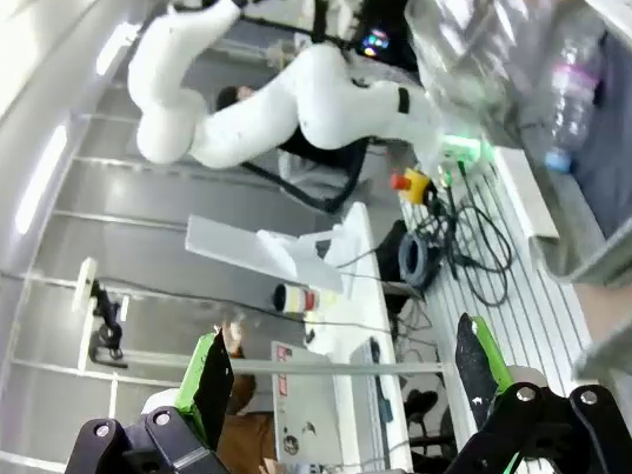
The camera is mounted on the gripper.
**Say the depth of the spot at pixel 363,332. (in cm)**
96.3 cm

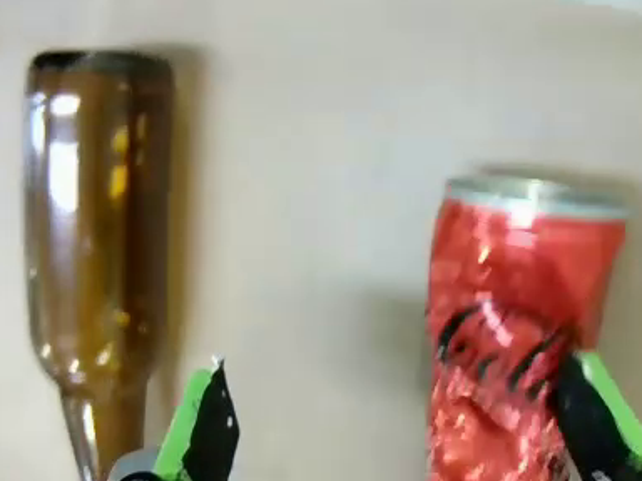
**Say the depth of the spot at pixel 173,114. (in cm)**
23.1 cm

